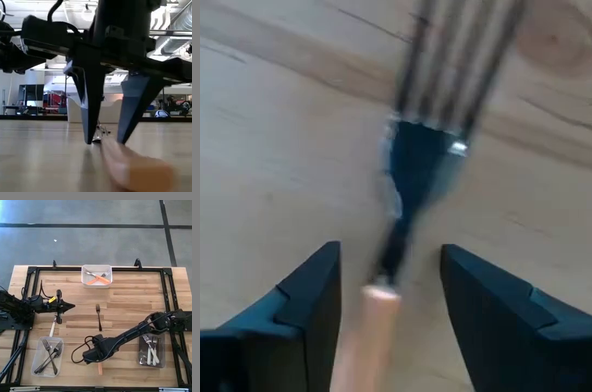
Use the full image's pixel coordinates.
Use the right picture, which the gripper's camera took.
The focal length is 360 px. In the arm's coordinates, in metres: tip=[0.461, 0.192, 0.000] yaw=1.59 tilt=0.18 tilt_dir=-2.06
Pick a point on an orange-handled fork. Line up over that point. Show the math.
Orange-handled fork: at (392, 261)
Where the gripper would land: (401, 254)
Error right in the image ≈ -0.002 m
Error up in the image ≈ -0.003 m
Image right, in the arm's axes = (cos(yaw), sin(yaw)) = (cos(1.59), sin(1.59)) = (-0.019, 1.000)
Image up, in the arm's axes = (-sin(yaw), cos(yaw)) = (-1.000, -0.019)
Move = error right × image right + error up × image up = -0.002 × (-0.019, 1.000) + (-0.003) × (-1.000, -0.019) = (0.003, -0.002) m
Goal = tip + move = (0.461, 0.192) + (0.003, -0.002) = (0.464, 0.190) m
Length of the move = √(0.003² + (-0.002)²) = 0.004 m
Lined up to begin with (within 0.02 m)? 0.004 < 0.02, so yes
